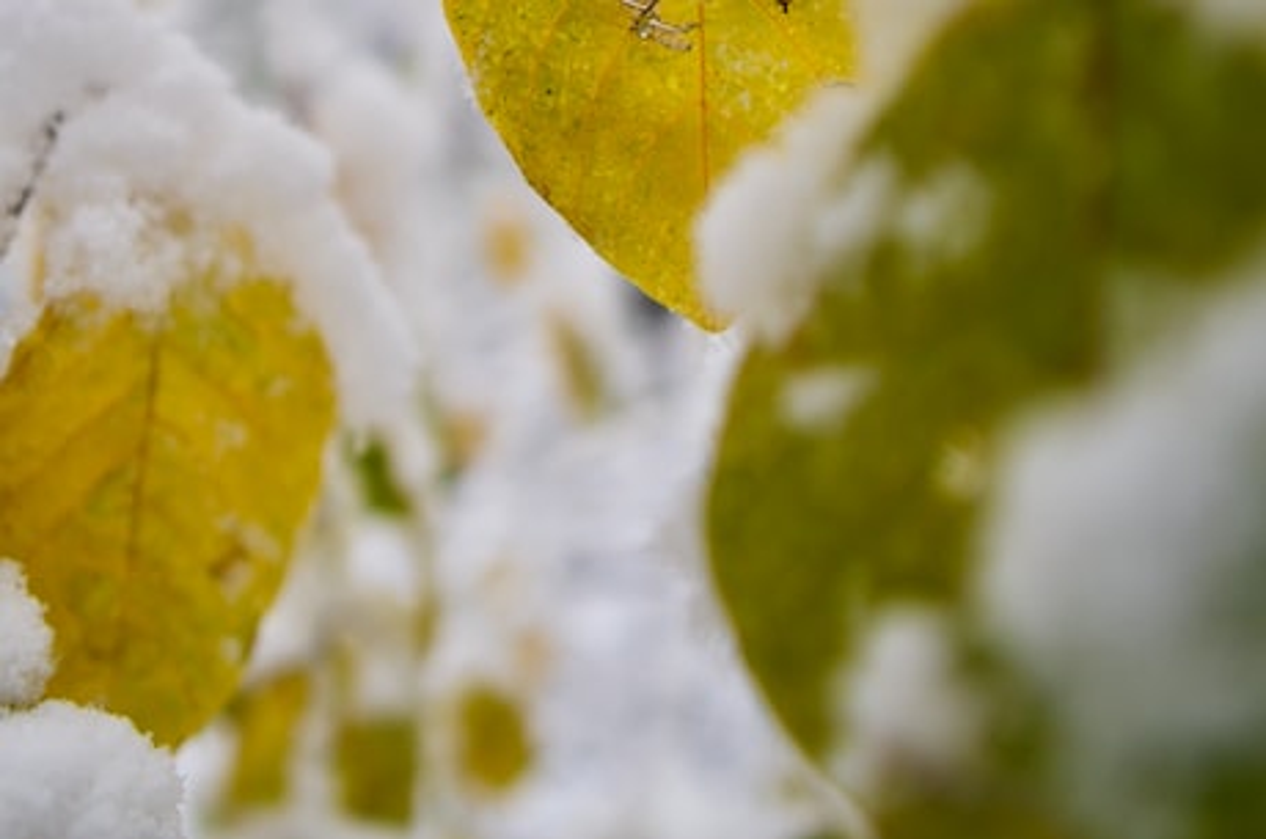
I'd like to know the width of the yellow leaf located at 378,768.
23 millimetres
